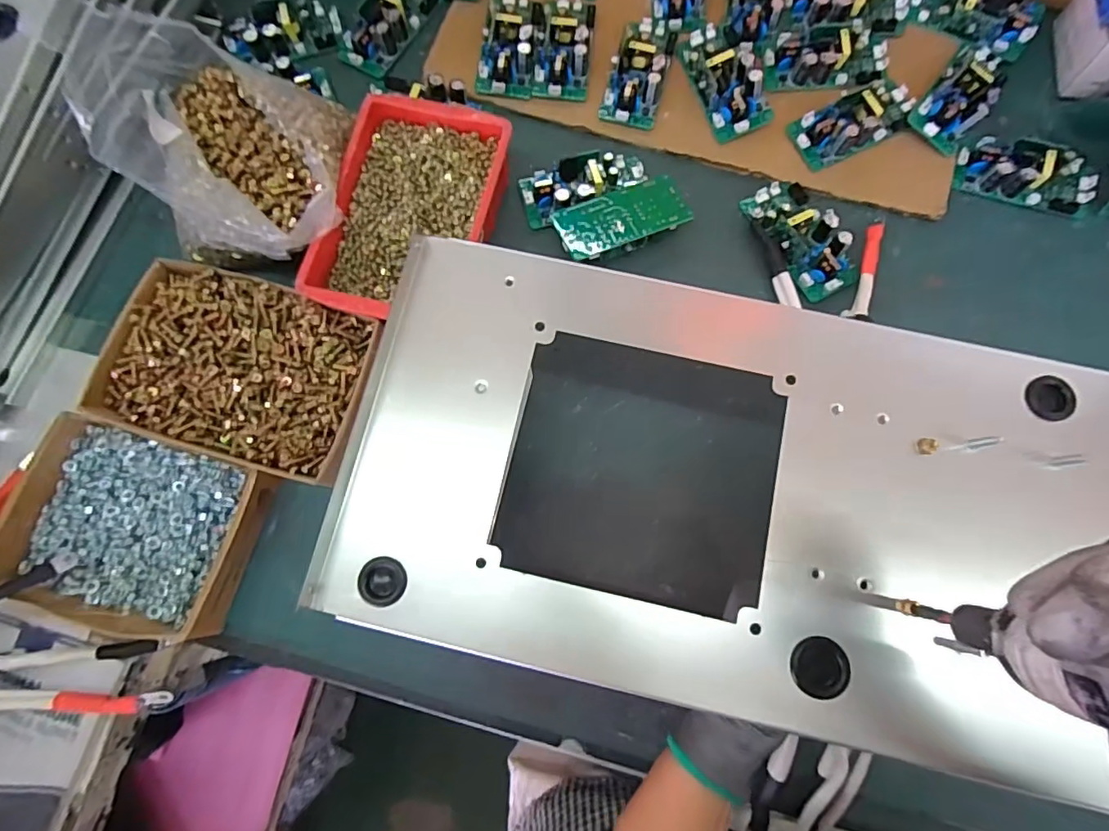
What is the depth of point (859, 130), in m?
0.491
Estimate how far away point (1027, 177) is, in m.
0.477
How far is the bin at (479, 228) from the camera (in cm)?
47.2
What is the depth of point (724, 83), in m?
0.495
